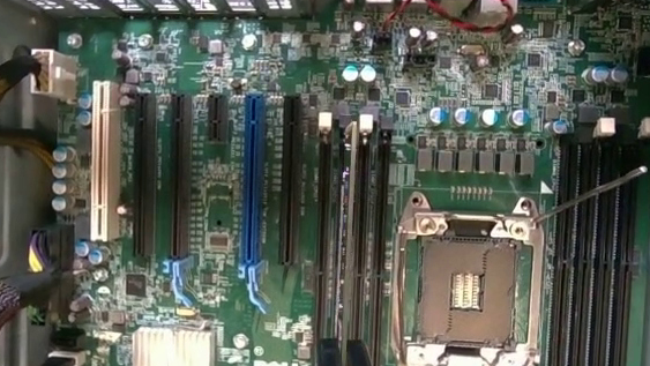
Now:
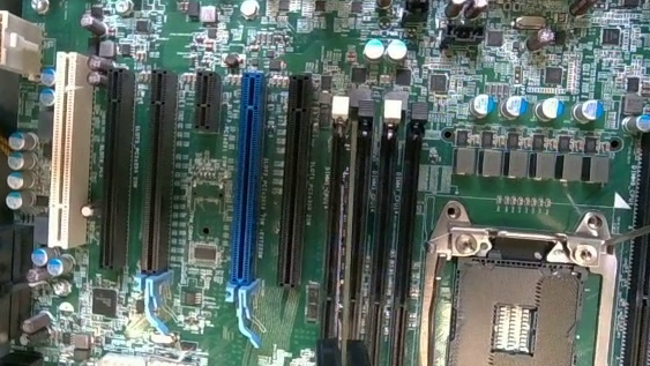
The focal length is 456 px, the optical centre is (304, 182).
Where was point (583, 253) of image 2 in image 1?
[517, 229]
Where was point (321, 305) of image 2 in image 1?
[314, 279]
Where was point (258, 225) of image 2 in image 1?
[261, 217]
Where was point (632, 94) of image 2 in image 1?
[551, 104]
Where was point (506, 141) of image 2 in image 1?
[456, 143]
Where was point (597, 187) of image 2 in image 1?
[527, 177]
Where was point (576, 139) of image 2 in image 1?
[510, 140]
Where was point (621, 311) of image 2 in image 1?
[548, 273]
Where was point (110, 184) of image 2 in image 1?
[139, 187]
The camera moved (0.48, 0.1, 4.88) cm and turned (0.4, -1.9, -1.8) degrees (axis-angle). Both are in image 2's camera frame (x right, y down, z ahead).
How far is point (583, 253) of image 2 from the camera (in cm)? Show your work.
Match in image 1: (517, 229)
Lens distortion: small
Without the rotation = (517, 229) rotated by (-0.4, 1.9, 1.8) degrees = (534, 240)
Disparity in x = 534 - 583 = -49 px
Pixels from centre = 534 - 304 = 230 px
Depth = (focal length * move right - pixels from centre * move ahead) / disparity = (456 * 0.48 - 230 * 4.88) / (-49) = (218.88 - 1122.4) / (-49) = -903.52 / (-49) = 18.4 cm
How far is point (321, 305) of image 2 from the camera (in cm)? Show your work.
Match in image 1: (314, 279)
Lens distortion: small
Without the rotation = (314, 279) rotated by (-0.4, 1.9, 1.8) degrees = (326, 283)
Disparity in y = 283 - 305 = -22 px
Pixels from centre = 283 - 182 = 101 px
Depth = (focal length * move down - pixels from centre * move ahead) / disparity = (456 * 0.1 - 101 * 4.88) / (-22) = (45.6 - 492.88) / (-22) = -447.28 / (-22) = 20.3 cm
